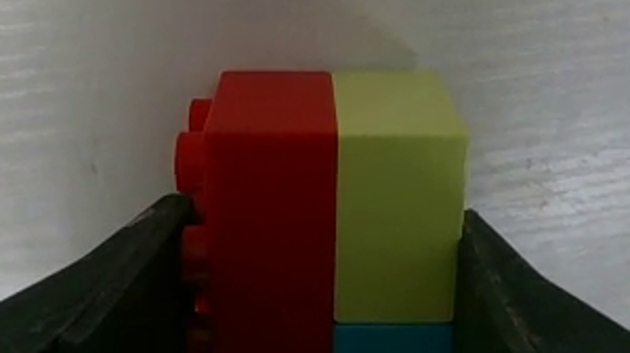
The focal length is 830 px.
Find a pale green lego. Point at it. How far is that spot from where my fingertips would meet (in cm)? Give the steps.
Where the fingertips would meet: at (319, 224), depth ≈ 14.9 cm
Pale green lego: at (402, 129), depth ≈ 12.3 cm
Ahead = object depth − fingertip depth = 12.3 − 14.9 = -2.6 cm
Right of the fingertips ≈ 1.3 cm
Down from the fingertips ≈ -1.7 cm
Total distance = √(ahead² + right² + down²) = √((-2.6)² + 1.3² + (-1.7)²) = 3.4 cm
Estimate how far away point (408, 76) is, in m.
0.147
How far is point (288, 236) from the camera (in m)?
0.124
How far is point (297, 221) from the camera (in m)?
0.123
